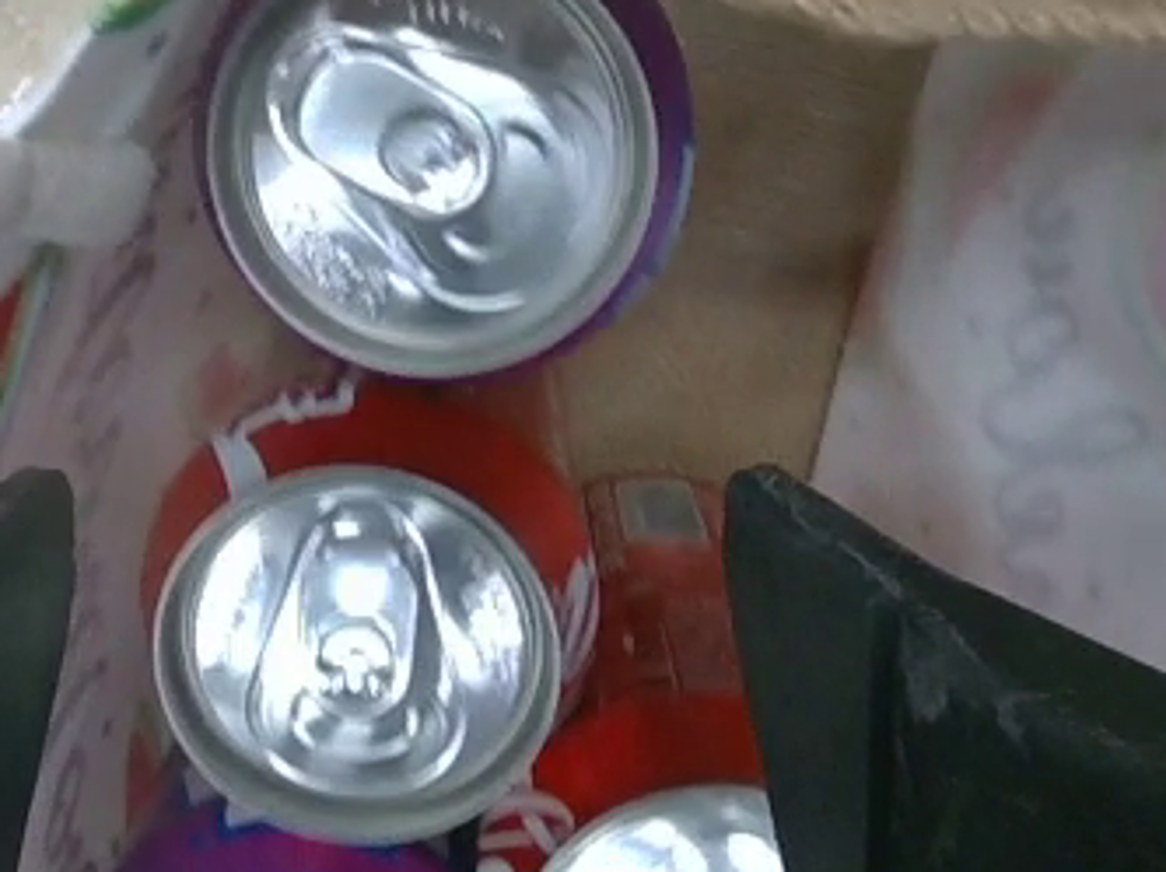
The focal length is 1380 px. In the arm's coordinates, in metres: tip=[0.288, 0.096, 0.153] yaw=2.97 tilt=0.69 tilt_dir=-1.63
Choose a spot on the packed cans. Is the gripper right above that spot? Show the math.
Packed cans: at (358, 649)
Going straight down, the gripper lands at: (421, 416)
Error right in the image ≈ -0.007 m
Error up in the image ≈ -0.030 m
Image right, in the arm's axes = (cos(yaw), sin(yaw)) = (cos(2.97), sin(2.97)) = (-0.985, 0.171)
Image up, in the arm's axes = (-sin(yaw), cos(yaw)) = (-0.171, -0.985)
Move = error right · image right + error up · image up = -0.007 · (-0.985, 0.171) + (-0.030) · (-0.171, -0.985) = (0.012, 0.028) m
Target = tip + move = (0.288, 0.096) + (0.012, 0.028) = (0.300, 0.124) m
Length of the move = √(0.012² + 0.028²) = 0.030 m
Lined up (within 0.02 m)? 0.030 ≥ 0.02, so no
